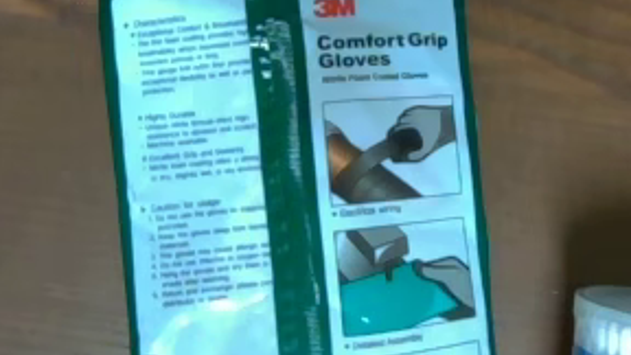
How far is the spot at (557, 220) from where the picture was taken? Reply in plain English.
=> Roughly 11.0 inches from the viewpoint.
depth of the spot at (542, 334)
Reply in plain English.
=> Looks like 11.0 inches.
Along the viewing direction, how far away is the spot at (524, 161)? Reply in plain English.
=> The spot at (524, 161) sits about 11.1 inches away.
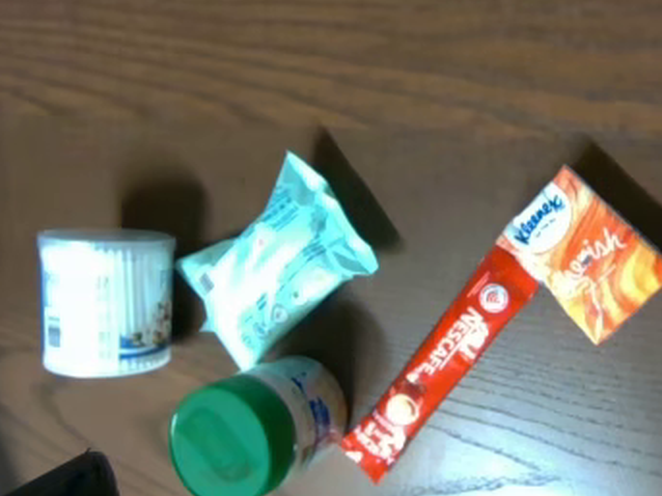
How far is the spot at (186, 112) from where the picture was taken? Reply in plain English.
=> Roughly 17.3 inches from the viewpoint.
depth of the spot at (149, 149)
Reply in plain English.
=> Looks like 18.0 inches.
Along the viewing direction, how far away is the spot at (110, 329)? Reply in plain English.
=> The spot at (110, 329) sits about 15.5 inches away.
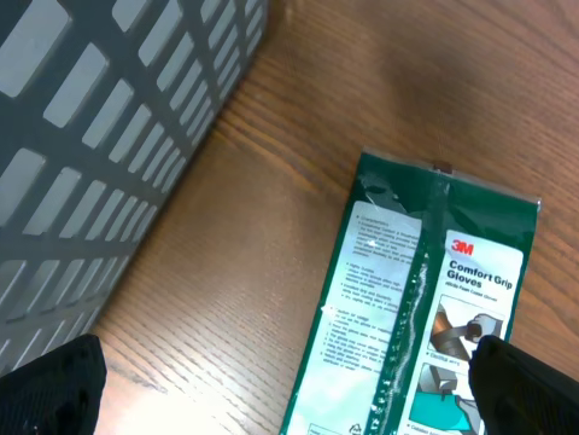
How far is the spot at (15, 359) from where the picture was taken? Reply in plain English.
=> Roughly 7.1 inches from the viewpoint.
depth of the spot at (122, 329)
Reply in plain English.
=> Looks like 11.4 inches.
Along the viewing direction, how far away is the spot at (413, 272)? Reply in plain English.
=> The spot at (413, 272) sits about 11.0 inches away.
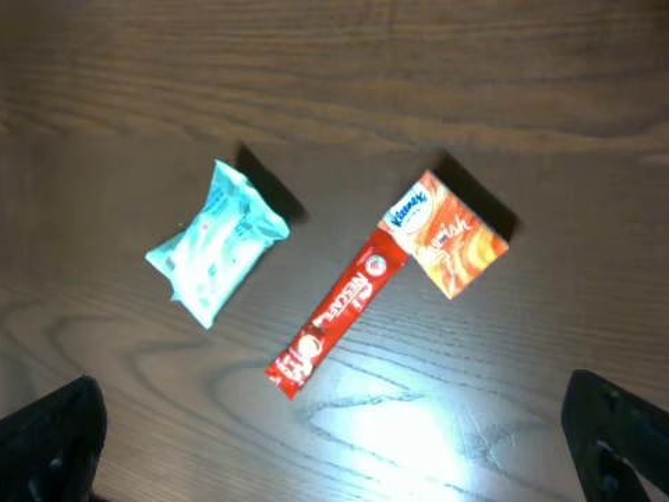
How far is the spot at (367, 152) from where the picture was taken? Reply in plain English.
=> Roughly 13.5 inches from the viewpoint.
depth of the spot at (308, 101)
Reply in plain English.
=> Looks like 14.0 inches.
Along the viewing direction, how far away is the spot at (20, 260)? Reply in plain English.
=> The spot at (20, 260) sits about 19.4 inches away.
